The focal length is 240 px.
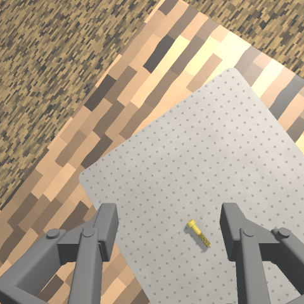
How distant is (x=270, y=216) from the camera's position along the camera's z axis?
1.028ft

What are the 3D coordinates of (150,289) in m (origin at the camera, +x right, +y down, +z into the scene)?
(-0.002, 0.200, 0.343)

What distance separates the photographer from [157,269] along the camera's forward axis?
343mm

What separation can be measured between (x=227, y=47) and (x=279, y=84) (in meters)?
0.09

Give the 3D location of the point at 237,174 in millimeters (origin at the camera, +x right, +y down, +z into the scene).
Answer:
(123, 33, 328)

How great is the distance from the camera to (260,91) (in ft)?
1.08

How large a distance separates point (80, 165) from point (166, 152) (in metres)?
0.14

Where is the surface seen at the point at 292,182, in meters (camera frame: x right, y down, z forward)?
(0.194, 0.042, 0.310)

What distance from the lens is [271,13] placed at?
47.84 inches

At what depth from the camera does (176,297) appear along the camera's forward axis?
333 millimetres

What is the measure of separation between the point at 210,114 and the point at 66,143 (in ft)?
0.77

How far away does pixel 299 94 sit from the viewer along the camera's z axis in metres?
0.32

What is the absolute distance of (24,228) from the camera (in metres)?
0.40

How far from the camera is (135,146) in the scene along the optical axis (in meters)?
0.37

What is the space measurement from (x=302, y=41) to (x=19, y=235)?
4.743ft

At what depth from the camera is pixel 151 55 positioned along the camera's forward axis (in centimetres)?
37.4

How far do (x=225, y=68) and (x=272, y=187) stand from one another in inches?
7.32

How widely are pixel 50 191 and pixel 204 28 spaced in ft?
1.16
